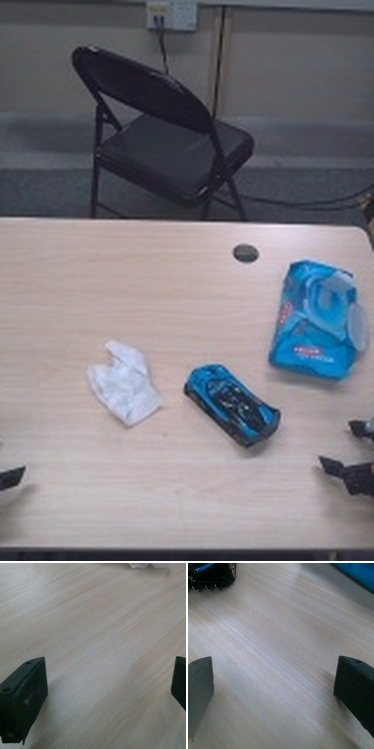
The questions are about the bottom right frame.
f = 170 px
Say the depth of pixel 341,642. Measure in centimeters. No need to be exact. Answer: 12 cm
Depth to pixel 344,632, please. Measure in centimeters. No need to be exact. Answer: 13 cm
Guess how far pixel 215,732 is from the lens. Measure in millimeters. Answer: 90 mm
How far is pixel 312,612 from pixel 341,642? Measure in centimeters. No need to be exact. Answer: 3 cm
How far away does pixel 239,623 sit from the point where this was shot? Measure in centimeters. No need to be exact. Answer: 13 cm
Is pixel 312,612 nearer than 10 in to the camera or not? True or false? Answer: true
